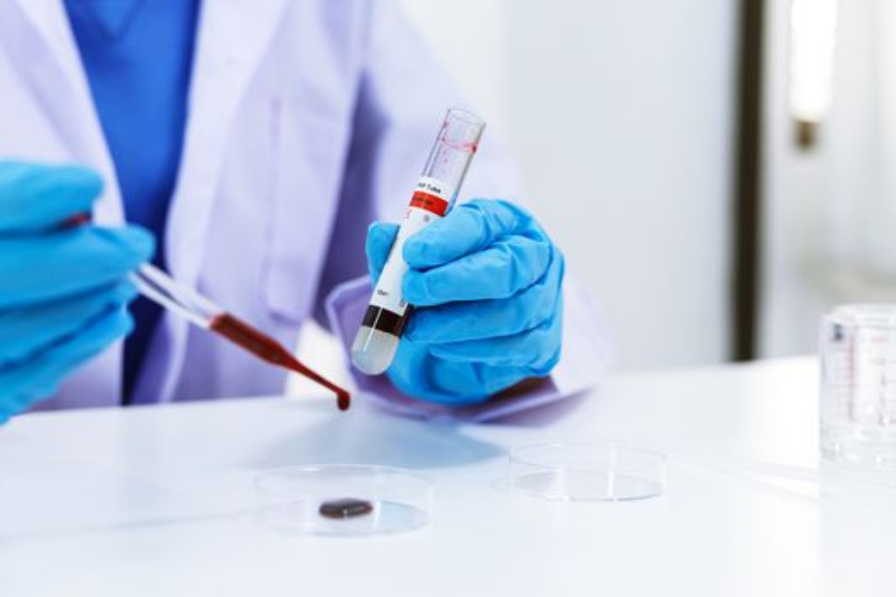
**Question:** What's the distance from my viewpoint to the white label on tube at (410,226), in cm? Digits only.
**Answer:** 60.7

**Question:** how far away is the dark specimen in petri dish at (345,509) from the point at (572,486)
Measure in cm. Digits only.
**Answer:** 9.0

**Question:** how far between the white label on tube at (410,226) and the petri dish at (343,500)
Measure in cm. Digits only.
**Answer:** 10.2

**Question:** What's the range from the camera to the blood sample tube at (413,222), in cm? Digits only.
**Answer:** 60.8

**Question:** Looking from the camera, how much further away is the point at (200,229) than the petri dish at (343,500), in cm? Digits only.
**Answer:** 23.3

